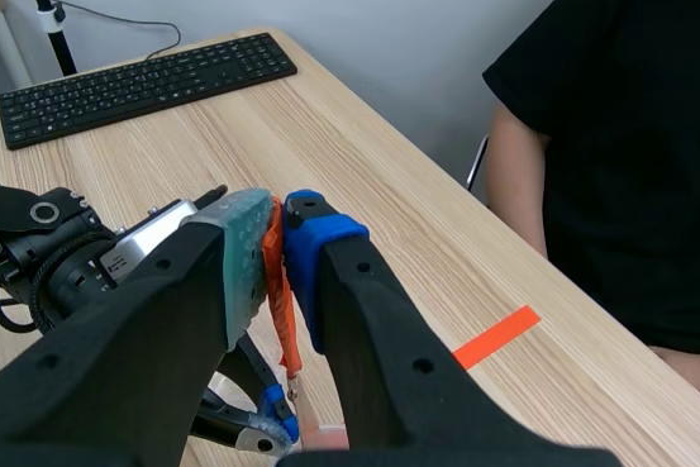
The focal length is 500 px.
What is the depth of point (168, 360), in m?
0.083
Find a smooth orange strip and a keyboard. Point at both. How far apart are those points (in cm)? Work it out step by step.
Smooth orange strip: pixel (519, 320), depth ≈ 48.9 cm
Keyboard: pixel (47, 112), depth ≈ 67.6 cm
Offset in the image plane ≈ 62.4 cm
Depth offset = 67.6 - 48.9 = 18.7 cm
Distance = sqrt(offset in the image plane^2 + depth offset^2) = sqrt(62.4^2 + 18.7^2) = 65.1 cm
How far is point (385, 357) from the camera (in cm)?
6.8
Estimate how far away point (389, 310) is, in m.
0.077
